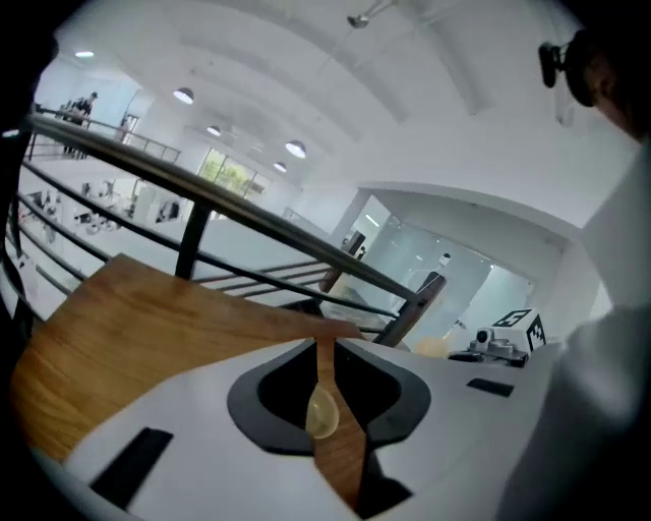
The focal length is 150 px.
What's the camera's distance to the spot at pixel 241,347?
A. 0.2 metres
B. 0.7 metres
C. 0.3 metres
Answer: C.
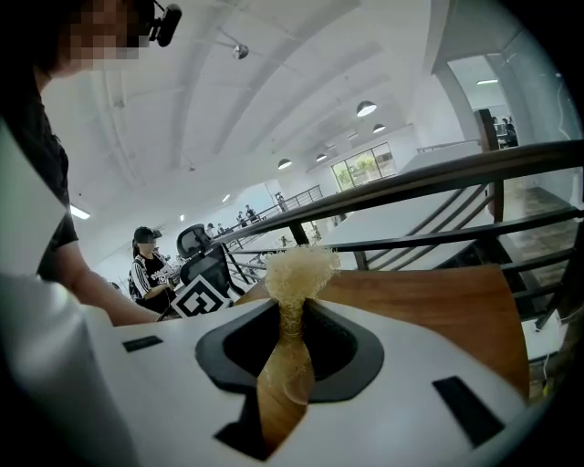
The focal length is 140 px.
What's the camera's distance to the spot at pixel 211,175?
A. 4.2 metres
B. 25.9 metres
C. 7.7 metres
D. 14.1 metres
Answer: A.
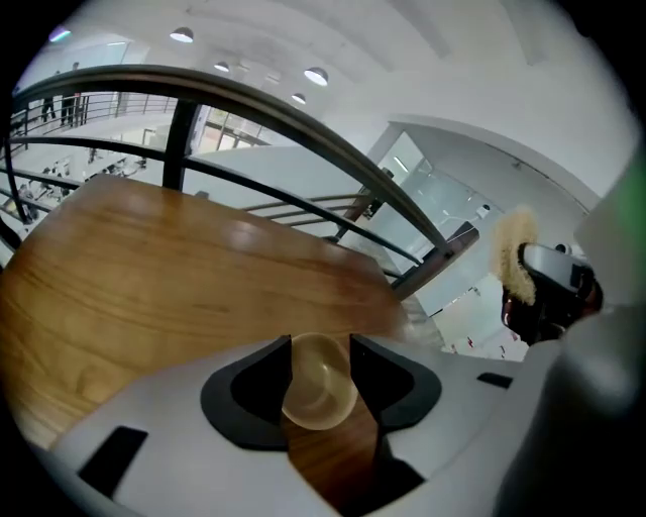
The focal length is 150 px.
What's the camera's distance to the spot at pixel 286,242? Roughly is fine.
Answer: 0.4 metres.
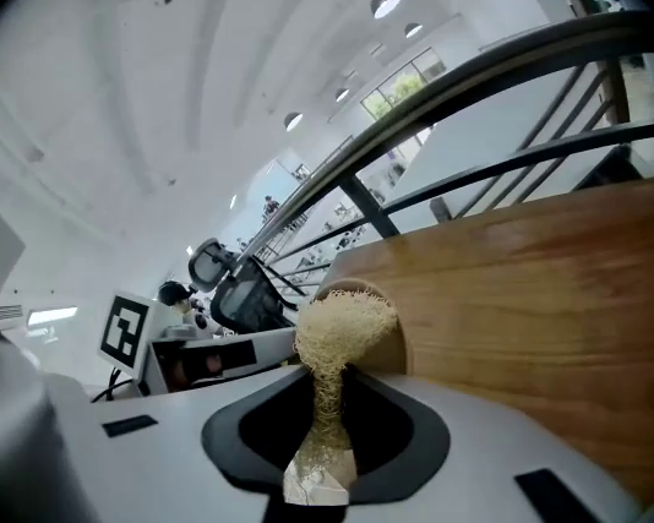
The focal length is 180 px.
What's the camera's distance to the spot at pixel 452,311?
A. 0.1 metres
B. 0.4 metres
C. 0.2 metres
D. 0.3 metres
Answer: D.
